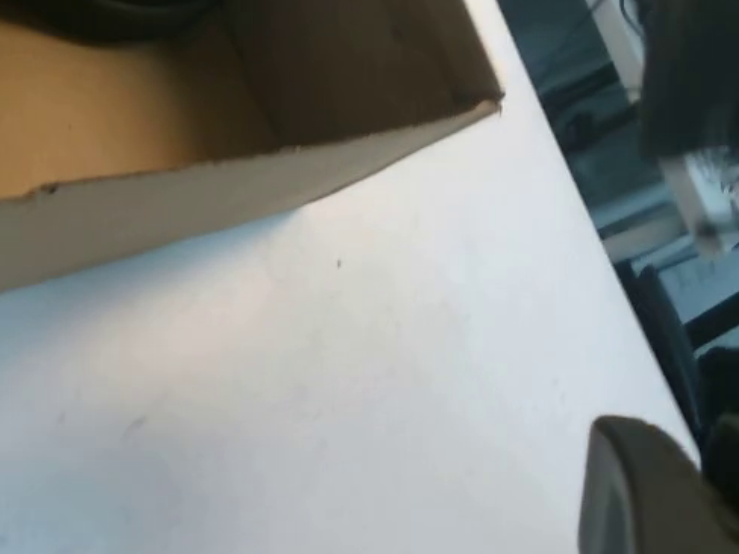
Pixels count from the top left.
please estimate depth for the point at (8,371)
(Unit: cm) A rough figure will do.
approx. 31 cm

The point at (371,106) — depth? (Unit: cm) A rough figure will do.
approx. 45 cm

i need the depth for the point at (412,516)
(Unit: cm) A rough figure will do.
approx. 46 cm

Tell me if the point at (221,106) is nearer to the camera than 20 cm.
no

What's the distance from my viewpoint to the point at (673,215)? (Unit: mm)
approx. 1276 mm

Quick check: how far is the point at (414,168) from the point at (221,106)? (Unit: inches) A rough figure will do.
approx. 7 in

